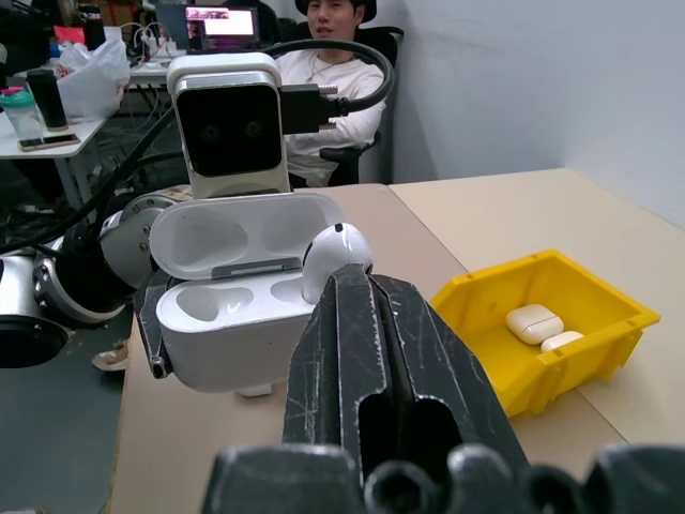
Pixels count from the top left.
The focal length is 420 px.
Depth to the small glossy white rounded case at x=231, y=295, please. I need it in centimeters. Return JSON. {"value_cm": 11.9}
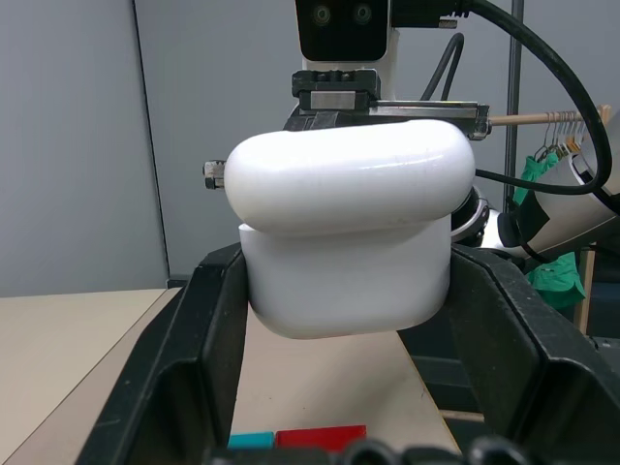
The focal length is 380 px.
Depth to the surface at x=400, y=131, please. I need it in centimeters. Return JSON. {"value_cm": 7.8}
